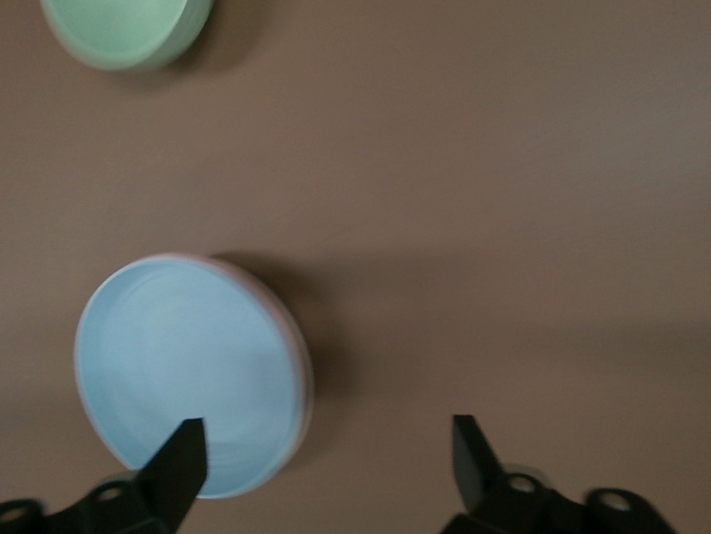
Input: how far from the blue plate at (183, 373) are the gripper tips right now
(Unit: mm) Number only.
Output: 224
